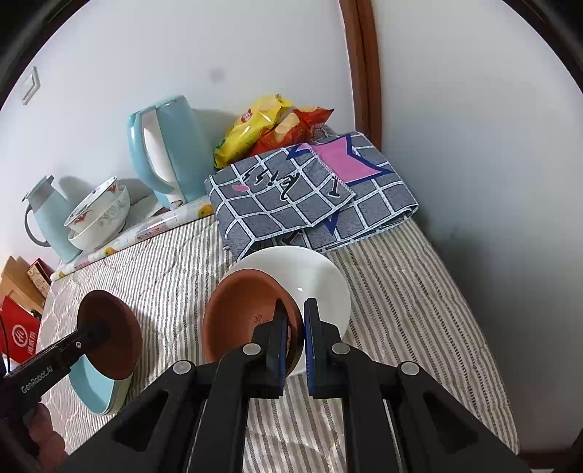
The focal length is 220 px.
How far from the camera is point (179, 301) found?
26.4 centimetres

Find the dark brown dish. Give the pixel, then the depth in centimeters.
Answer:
(112, 338), 12.1 centimeters

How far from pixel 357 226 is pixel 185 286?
245mm

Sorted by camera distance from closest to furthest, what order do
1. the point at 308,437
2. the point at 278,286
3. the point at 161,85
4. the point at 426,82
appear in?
the point at 278,286, the point at 308,437, the point at 426,82, the point at 161,85

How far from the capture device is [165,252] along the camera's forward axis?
328mm

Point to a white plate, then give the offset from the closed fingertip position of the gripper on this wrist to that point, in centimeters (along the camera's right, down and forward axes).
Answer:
(317,277), offset (1.9, -0.9, 8.0)

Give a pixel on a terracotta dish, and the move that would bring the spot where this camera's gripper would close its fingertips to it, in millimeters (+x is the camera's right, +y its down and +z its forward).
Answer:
[244,316], offset (-33, 7, 5)

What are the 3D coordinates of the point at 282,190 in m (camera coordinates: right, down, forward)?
(-0.018, -0.081, 0.305)

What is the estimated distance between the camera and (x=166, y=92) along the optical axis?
0.34 metres

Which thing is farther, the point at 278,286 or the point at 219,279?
the point at 219,279

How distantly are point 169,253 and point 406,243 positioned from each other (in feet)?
1.16

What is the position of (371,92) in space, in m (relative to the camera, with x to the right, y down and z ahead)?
(0.174, -0.357, 0.404)

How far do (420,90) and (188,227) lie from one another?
0.48m

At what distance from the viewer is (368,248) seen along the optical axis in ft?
0.89

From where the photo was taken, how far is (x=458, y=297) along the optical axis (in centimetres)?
20.9

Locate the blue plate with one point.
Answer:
(95, 389)

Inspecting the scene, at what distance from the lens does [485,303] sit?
28.9 centimetres

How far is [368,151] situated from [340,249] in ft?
0.53

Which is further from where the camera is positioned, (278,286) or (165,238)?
(165,238)

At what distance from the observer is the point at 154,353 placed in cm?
21.9

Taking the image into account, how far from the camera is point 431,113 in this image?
0.29m
